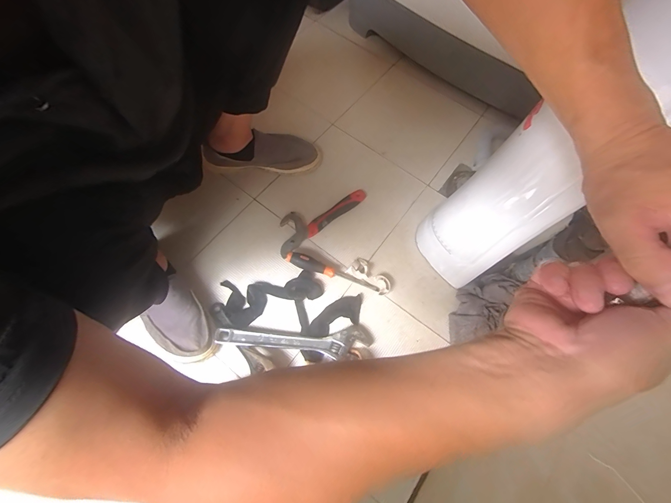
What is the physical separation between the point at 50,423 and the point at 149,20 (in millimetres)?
278

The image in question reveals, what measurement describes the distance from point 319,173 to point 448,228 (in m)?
0.33

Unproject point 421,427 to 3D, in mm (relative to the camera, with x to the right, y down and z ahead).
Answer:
(49, 101, 169)

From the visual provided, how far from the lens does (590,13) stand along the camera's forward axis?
195 mm

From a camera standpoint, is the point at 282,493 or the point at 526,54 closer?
the point at 282,493

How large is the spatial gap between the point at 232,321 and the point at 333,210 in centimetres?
31.4

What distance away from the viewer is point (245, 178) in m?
0.70

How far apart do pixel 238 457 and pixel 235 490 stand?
0.051ft

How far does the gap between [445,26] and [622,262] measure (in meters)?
0.73

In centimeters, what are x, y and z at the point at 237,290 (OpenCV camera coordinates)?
(-20.2, 8.1, 60.7)

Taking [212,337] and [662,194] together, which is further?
[212,337]

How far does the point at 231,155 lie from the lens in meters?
0.64

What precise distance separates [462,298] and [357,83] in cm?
65.9

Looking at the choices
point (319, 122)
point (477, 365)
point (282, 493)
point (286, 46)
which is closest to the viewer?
point (282, 493)

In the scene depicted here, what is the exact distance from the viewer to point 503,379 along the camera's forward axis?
17.6 centimetres

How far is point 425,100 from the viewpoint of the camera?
2.729 ft

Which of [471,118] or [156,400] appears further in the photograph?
[471,118]

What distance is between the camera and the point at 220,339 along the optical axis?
54.8 cm

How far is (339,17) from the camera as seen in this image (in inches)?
35.36

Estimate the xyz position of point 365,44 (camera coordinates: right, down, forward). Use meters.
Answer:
(0.091, -0.627, 0.890)

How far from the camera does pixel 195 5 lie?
0.38 metres

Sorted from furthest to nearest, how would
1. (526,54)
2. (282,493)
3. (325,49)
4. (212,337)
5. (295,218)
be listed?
(325,49) > (295,218) > (212,337) > (526,54) > (282,493)

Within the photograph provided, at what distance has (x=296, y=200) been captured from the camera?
2.255ft
